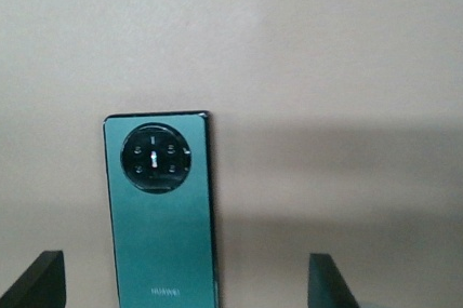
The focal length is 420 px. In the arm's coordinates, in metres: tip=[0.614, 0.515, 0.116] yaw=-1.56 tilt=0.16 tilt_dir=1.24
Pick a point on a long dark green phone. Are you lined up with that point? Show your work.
Long dark green phone: at (164, 223)
Going straight down, the gripper lands at: (227, 187)
Error right in the picture ≈ -0.042 m
Error up in the picture ≈ -0.024 m
Picture right, in the arm's axes = (cos(yaw), sin(yaw)) = (cos(-1.56), sin(-1.56)) = (0.011, -1.000)
Picture up, in the arm's axes = (-sin(yaw), cos(yaw)) = (1.000, 0.011)
Move = error right × picture right + error up × picture up = -0.042 × (0.011, -1.000) + (-0.024) × (1.000, 0.011) = (-0.024, 0.042) m
New position = tip + move = (0.614, 0.515) + (-0.024, 0.042) = (0.590, 0.557) m
Length of the move = √((-0.024)² + 0.042²) = 0.048 m
Lined up (within 0.02 m)? 0.048 ≥ 0.02, so no
